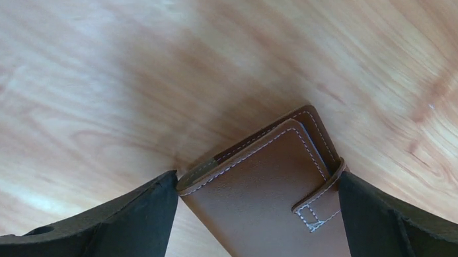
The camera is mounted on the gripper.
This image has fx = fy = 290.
What's the sideways correction so the jaws line up with the card holder at <272, 213>? (Unit: cm)

right 0.8 cm

What distance is the card holder at <272, 213> from the camera at? (Unit: cm)

14.0 cm

